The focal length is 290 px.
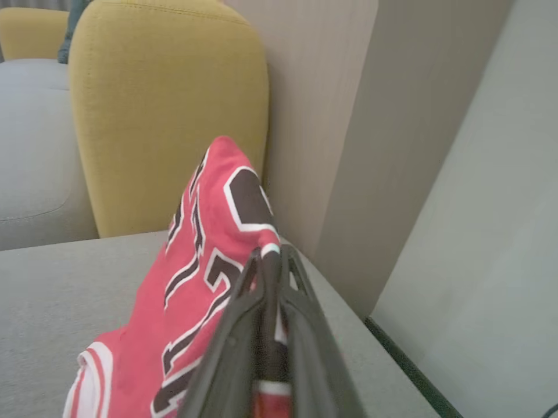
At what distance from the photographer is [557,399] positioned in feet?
1.218

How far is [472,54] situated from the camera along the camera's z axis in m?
0.410

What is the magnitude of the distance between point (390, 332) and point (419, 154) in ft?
1.335

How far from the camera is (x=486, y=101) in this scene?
0.437 m

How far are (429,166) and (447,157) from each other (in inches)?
1.41

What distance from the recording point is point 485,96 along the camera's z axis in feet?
1.435

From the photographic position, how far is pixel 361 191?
0.452m

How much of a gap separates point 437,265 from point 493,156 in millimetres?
207

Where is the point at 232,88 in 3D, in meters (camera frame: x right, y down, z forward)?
(-0.073, -0.188, 0.460)

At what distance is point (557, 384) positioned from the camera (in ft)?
1.217

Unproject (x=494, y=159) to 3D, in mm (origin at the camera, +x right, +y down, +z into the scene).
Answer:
(319, -73, 433)

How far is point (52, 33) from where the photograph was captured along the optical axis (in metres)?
1.948

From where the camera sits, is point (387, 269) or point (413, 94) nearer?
point (413, 94)

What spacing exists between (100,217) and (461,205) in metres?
0.611

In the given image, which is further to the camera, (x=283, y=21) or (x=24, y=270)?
(x=283, y=21)

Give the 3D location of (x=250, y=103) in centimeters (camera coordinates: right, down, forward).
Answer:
(-4.8, -17.4, 48.5)

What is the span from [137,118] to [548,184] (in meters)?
0.563

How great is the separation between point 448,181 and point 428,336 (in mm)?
303

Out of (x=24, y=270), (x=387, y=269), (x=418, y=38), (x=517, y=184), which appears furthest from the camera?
(x=387, y=269)

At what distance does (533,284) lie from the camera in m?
0.396

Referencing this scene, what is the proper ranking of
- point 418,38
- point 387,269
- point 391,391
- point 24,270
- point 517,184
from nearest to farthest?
point 391,391
point 24,270
point 418,38
point 517,184
point 387,269

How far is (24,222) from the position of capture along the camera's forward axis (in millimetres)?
455
